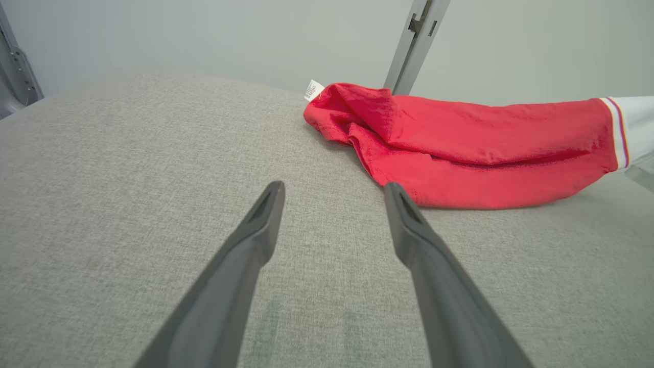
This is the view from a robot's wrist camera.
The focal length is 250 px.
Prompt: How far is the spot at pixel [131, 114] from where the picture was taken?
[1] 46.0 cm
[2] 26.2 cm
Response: 2

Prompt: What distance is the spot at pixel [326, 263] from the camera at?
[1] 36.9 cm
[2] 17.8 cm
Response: 2

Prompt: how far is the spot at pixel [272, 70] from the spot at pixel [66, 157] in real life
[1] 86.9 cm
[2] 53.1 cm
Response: 2

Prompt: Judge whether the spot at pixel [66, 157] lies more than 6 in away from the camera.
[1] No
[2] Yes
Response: 2

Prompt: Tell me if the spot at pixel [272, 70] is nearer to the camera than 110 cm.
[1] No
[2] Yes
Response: 2

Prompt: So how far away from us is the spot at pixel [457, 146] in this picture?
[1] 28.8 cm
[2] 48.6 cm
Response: 1

